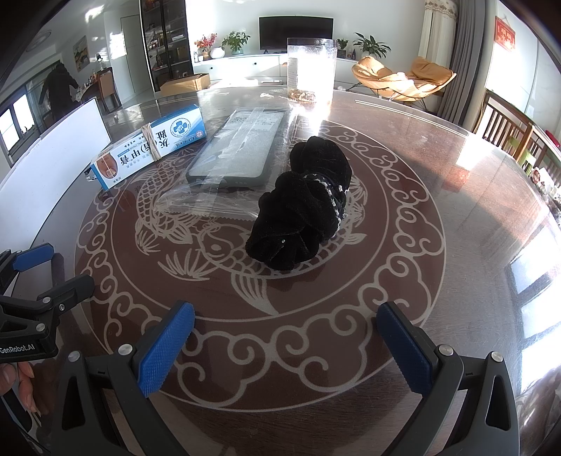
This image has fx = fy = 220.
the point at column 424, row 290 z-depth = 4.9 inches.
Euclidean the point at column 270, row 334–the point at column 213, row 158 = 6.6 inches.
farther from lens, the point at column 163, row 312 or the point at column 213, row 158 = The point at column 213, row 158.
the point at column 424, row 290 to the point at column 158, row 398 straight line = 7.3 inches.
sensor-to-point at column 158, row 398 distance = 3.3 inches.
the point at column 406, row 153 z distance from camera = 8.9 inches.
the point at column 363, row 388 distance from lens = 3.6 inches.
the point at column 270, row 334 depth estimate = 4.4 inches.
